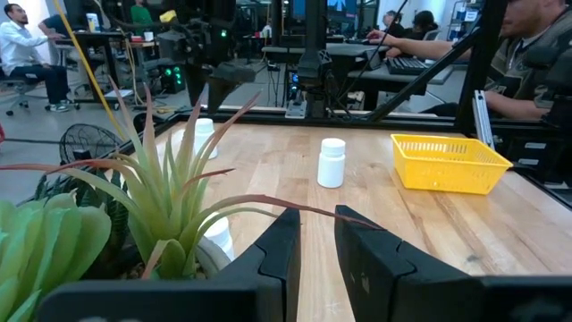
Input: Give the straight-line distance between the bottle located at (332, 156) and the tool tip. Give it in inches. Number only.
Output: 13.2
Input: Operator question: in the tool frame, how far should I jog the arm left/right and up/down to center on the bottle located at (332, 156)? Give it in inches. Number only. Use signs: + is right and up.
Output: [2.2, -3.3]
